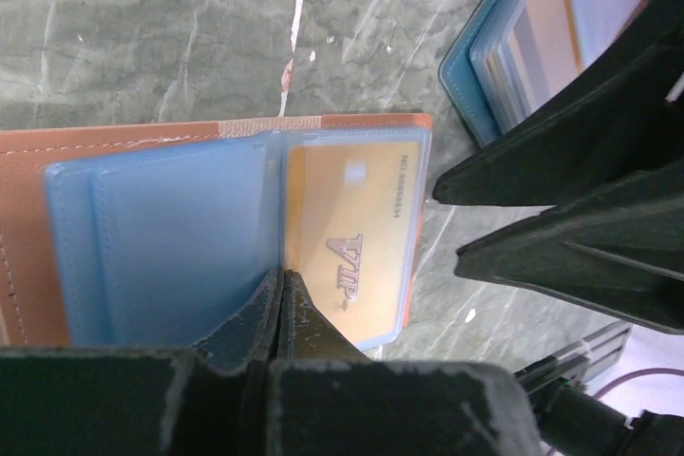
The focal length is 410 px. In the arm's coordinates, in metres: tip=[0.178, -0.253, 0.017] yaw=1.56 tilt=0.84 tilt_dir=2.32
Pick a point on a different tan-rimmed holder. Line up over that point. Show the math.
Different tan-rimmed holder: pixel (2, 218)
Spot straight below the gripper: (273, 271)
Gap right in the picture ~ -0.077 m
Gap up in the picture ~ 0.036 m
Picture right, in the arm's axes = (cos(yaw), sin(yaw)) = (cos(1.56), sin(1.56)) = (0.011, 1.000)
Picture up, in the arm's axes = (-sin(yaw), cos(yaw)) = (-1.000, 0.011)
Move = gap right * picture right + gap up * picture up = -0.077 * (0.011, 1.000) + 0.036 * (-1.000, 0.011) = (-0.037, -0.077) m
Target = tip + move = (0.178, -0.253) + (-0.037, -0.077) = (0.141, -0.330) m
Length of the move = sqrt((-0.037)**2 + (-0.077)**2) = 0.085 m
Lined up to begin with (within 0.02 m)? 0.085 >= 0.02, so no
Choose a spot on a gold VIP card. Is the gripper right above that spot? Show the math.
Gold VIP card: pixel (357, 237)
Spot straight below the gripper: (273, 271)
Gap right in the picture ~ 0.029 m
Gap up in the picture ~ 0.011 m
Picture right, in the arm's axes = (cos(yaw), sin(yaw)) = (cos(1.56), sin(1.56)) = (0.011, 1.000)
Picture up, in the arm's axes = (-sin(yaw), cos(yaw)) = (-1.000, 0.011)
Move = gap right * picture right + gap up * picture up = 0.029 * (0.011, 1.000) + 0.011 * (-1.000, 0.011) = (-0.011, 0.029) m
Target = tip + move = (0.178, -0.253) + (-0.011, 0.029) = (0.167, -0.224) m
Length of the move = sqrt((-0.011)**2 + 0.029**2) = 0.031 m
Lined up (within 0.02 m)? 0.031 >= 0.02, so no
